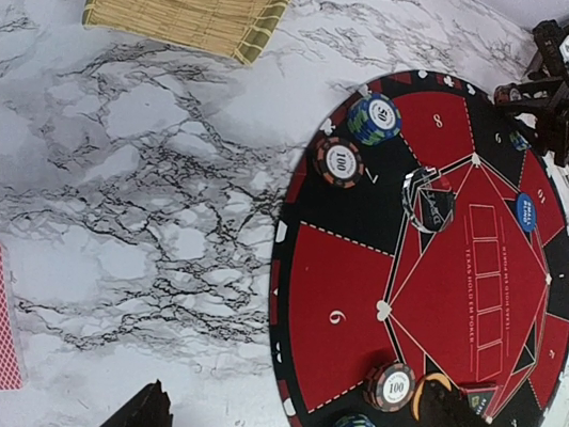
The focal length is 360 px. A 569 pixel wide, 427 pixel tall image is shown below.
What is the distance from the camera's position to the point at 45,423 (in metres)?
0.17

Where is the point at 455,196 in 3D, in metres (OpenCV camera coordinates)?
(0.169, -0.017, 0.330)

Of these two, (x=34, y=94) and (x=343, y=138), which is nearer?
(x=34, y=94)

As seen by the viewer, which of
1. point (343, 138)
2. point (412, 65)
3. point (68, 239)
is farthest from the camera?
point (412, 65)

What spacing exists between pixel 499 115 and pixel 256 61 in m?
0.32

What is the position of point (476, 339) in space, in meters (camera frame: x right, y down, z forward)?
(0.193, 0.127, 0.312)

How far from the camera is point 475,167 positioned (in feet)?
1.15

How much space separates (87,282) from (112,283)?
0.02 metres

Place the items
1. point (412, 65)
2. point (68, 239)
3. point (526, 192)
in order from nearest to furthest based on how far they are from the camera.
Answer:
point (68, 239), point (412, 65), point (526, 192)

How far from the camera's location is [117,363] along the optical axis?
199 mm

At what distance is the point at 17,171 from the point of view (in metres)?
0.19

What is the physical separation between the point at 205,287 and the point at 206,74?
156 mm

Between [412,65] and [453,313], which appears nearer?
[453,313]

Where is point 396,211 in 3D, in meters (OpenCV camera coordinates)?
(0.095, -0.001, 0.297)

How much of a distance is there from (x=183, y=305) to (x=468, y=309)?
0.864ft

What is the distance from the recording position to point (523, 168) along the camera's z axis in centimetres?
39.5

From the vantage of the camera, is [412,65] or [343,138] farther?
[412,65]

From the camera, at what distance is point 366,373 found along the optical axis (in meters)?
0.26

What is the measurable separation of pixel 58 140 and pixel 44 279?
9.2cm

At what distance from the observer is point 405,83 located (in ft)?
1.09

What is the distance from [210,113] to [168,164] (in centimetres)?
5.0

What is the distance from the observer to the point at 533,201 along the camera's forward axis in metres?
0.39

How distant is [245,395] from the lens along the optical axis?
22.6 centimetres
